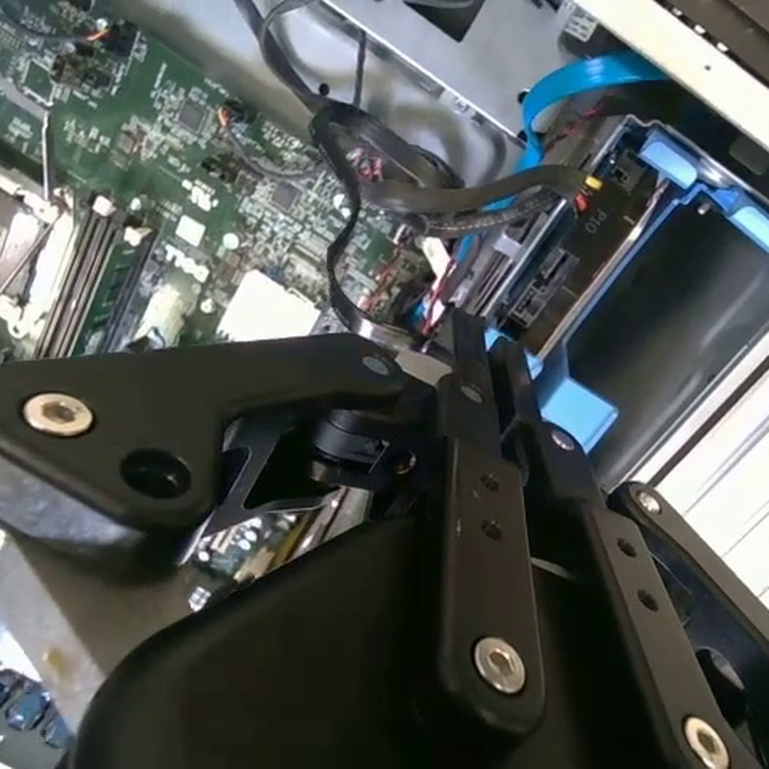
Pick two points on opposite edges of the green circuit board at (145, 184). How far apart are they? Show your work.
Actual size ≈ 15.0 cm
Endpoints: (145, 34), (145, 321)
Size in the image = 321 - 34 = 287 px
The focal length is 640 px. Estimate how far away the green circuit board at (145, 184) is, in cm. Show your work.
Distance from the camera = focal length × actual size / size in the image = 640 × 15.0 / 287 = 33.4 cm
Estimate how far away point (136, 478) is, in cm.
7.1
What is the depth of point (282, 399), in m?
0.093
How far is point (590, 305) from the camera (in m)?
0.212
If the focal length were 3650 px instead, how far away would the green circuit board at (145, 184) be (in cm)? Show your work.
Distance from the camera = focal length × actual size / size in the image = 3650 × 15.0 / 287 = 190.8 cm
